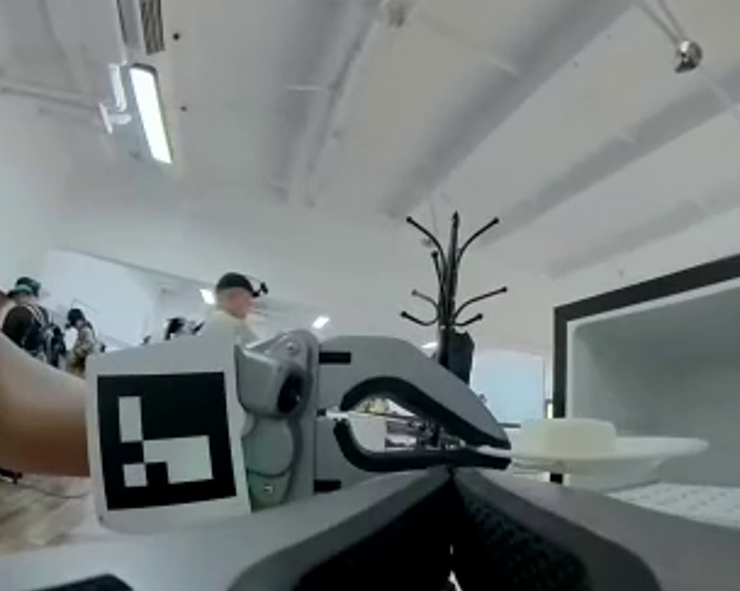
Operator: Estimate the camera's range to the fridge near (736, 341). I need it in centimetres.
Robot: About 33.2 cm.
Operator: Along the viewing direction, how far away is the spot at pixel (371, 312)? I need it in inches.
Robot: About 230.2 in.
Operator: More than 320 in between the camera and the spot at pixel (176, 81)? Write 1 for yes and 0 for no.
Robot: 0
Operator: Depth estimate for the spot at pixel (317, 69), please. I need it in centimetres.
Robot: About 332.3 cm.
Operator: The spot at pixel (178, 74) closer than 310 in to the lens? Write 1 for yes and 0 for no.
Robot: 1
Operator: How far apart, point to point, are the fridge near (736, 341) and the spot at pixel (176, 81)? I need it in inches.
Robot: About 191.8 in.
